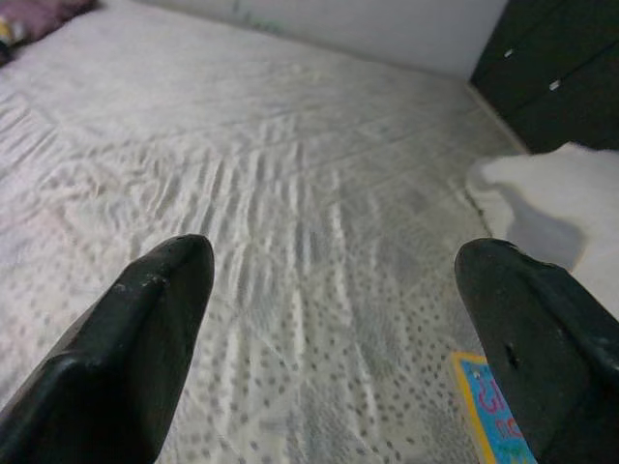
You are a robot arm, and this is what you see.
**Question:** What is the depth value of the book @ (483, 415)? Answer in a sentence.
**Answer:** Relative to the camera, the book @ (483, 415) sits at a depth of 440 millimeters.

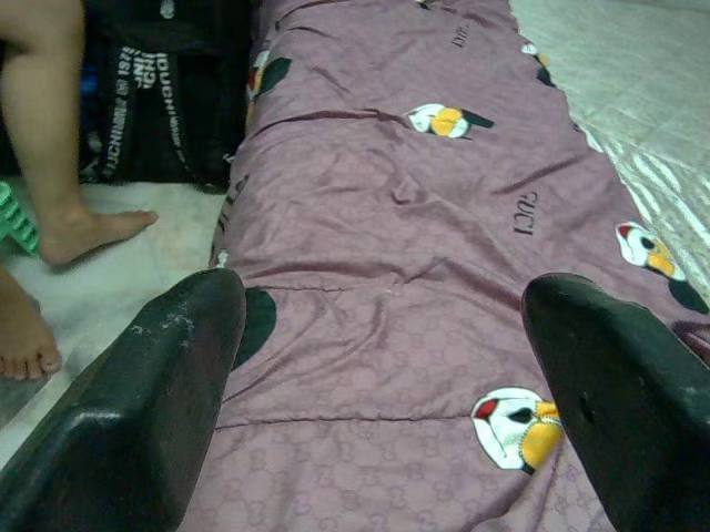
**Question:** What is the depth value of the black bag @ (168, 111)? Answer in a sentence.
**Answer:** Relative to the camera, the black bag @ (168, 111) sits at a depth of 950 millimeters.

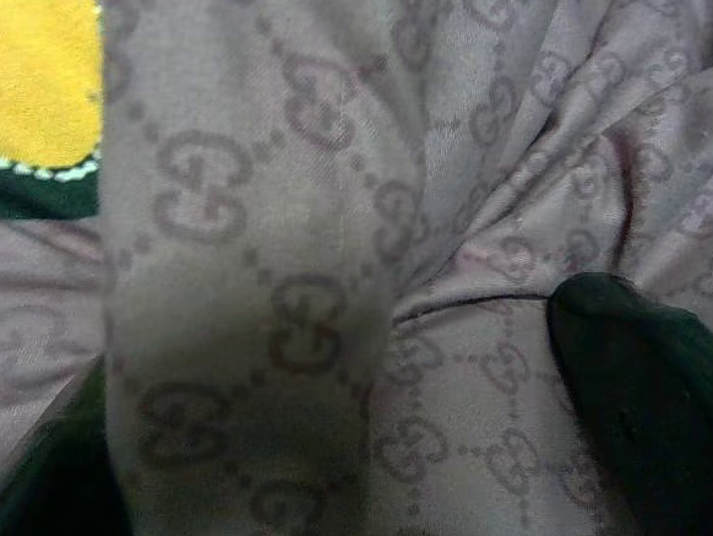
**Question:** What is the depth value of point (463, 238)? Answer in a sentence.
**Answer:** Relative to the camera, point (463, 238) sits at a depth of 93 millimeters.

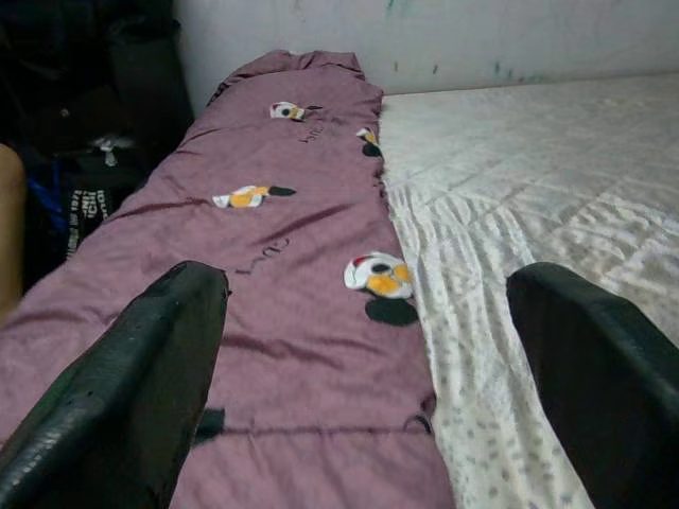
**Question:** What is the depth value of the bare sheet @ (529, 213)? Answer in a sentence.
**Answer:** Relative to the camera, the bare sheet @ (529, 213) sits at a depth of 632 millimeters.

